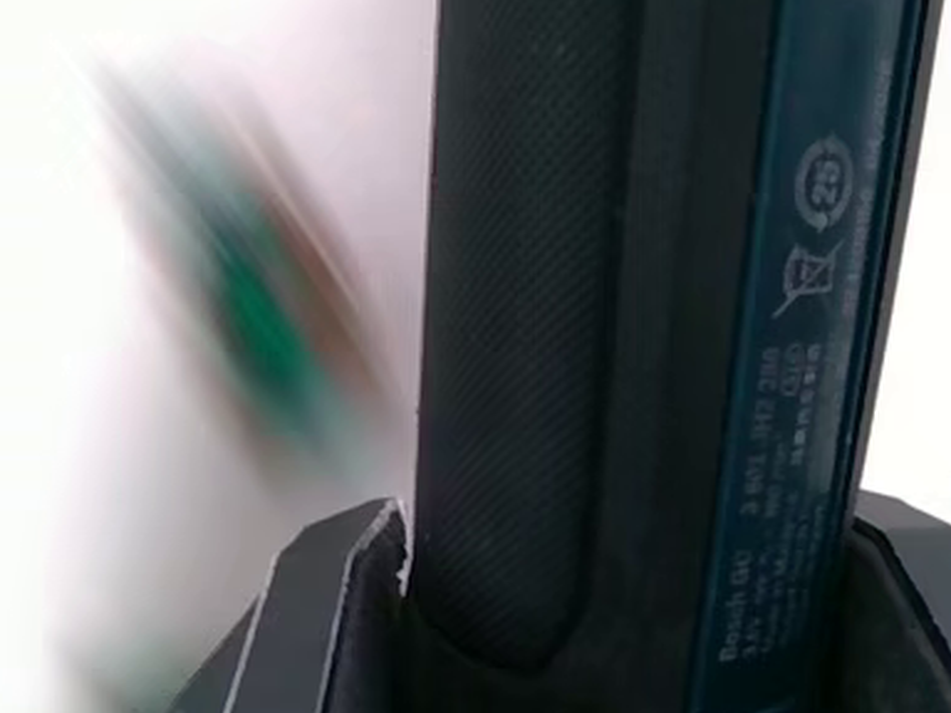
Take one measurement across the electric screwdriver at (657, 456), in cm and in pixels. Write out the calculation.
Real size ≈ 3.3 cm
Endpoints: (420, 445), (860, 467)
Size in the image = √((860 − 420)² + (467 − 445)²) = 441 px
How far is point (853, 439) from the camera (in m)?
0.07
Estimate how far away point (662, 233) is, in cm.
6.2
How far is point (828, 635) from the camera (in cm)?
7.8
